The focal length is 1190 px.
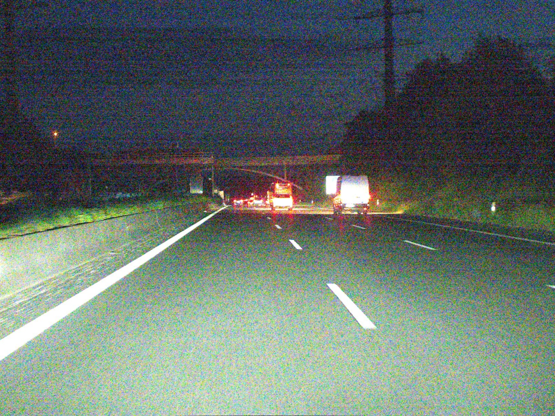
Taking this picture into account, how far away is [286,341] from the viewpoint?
12.2 metres

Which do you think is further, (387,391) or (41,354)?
(41,354)

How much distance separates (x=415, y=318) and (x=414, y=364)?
3892 mm

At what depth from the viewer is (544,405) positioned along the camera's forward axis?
28.6 feet

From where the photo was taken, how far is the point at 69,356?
1117 cm

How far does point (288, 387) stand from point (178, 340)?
3154mm

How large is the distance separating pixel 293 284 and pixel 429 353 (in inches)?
328

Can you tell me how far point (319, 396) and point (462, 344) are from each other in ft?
11.5

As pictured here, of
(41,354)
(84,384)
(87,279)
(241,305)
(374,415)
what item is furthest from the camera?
(87,279)

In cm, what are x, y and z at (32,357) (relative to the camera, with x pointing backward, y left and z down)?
(-1116, 231, 140)

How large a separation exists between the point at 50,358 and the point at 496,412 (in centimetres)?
444

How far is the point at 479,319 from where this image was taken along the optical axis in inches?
570

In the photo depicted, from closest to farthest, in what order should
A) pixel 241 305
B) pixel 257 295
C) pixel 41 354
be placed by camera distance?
pixel 41 354, pixel 241 305, pixel 257 295

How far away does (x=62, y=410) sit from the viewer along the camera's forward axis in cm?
854

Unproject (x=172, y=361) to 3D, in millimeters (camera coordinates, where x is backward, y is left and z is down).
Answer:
(-10858, 964, 1394)

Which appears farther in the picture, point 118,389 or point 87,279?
point 87,279

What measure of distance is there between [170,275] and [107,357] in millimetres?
10833

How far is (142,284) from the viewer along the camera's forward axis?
1984 centimetres

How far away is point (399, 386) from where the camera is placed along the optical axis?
31.0ft

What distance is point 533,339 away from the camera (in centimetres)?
1256

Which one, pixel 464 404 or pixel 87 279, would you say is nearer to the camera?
pixel 464 404

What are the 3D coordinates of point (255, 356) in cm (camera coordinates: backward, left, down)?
(-1137, 21, 141)

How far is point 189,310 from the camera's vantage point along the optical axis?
15.4 metres
